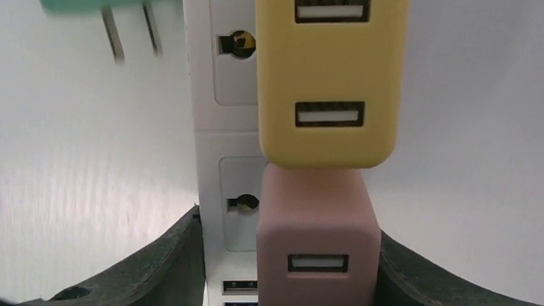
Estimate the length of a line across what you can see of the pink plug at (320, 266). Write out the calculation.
Physical size ≈ 2.7 cm
Edge pixels: (257, 262), (377, 271)
Size in pixels = √((377 − 257)² + (271 − 262)²) = 120 px
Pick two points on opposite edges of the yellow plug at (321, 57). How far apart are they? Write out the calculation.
Physical size ≈ 2.7 cm
Edge pixels: (259, 57), (403, 57)
Size in pixels = 403 − 259 = 144 px
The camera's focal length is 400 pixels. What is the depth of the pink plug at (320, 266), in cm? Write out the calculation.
Distance from the camera = focal length × physical size ÷ size in pixels = 400 × 2.7 ÷ 120 = 9.0 cm
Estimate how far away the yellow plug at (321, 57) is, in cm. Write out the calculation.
Distance from the camera = focal length × physical size ÷ size in pixels = 400 × 2.7 ÷ 144 = 7.5 cm
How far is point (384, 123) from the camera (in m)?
0.078
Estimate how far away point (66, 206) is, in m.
0.161
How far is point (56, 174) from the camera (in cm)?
15.6
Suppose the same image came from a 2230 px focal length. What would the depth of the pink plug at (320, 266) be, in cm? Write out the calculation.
Distance from the camera = focal length × physical size ÷ size in pixels = 2230 × 2.7 ÷ 120 = 50.2 cm
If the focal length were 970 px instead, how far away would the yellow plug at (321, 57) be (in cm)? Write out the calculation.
Distance from the camera = focal length × physical size ÷ size in pixels = 970 × 2.7 ÷ 144 = 18.2 cm
